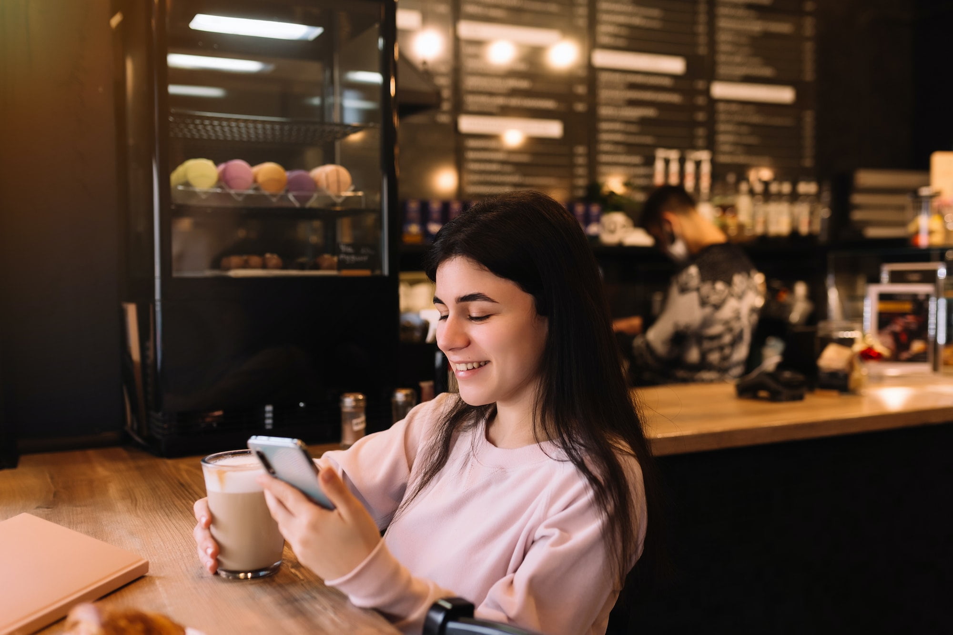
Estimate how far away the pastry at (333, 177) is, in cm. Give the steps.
Endpoints: (310, 176), (351, 176)
Physical size ≈ 11.3 cm
Size in pixels = 351 − 310 = 41 px
Focal length ≈ 780 px
Depth = focal length × physical size / size in pixels = 780 × 11.3 / 41 = 215.0 cm
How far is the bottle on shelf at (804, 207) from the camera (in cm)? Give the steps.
Endpoints: (806, 180), (806, 235)
Physical size ≈ 34.9 cm
Size in pixels = 235 − 180 = 55 px
Depth = focal length × physical size / size in pixels = 780 × 34.9 / 55 = 494.9 cm
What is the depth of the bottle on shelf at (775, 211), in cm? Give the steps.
Endpoints: (773, 180), (774, 236)
Physical size ≈ 35.0 cm
Size in pixels = √((774 − 773)² + (236 − 180)²) = 56 px
Depth = focal length × physical size / size in pixels = 780 × 35.0 / 56 = 487.5 cm
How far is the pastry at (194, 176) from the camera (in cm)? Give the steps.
Endpoints: (170, 174), (218, 174)
Physical size ≈ 12.2 cm
Size in pixels = 218 − 170 = 48 px
Depth = focal length × physical size / size in pixels = 780 × 12.2 / 48 = 198.2 cm
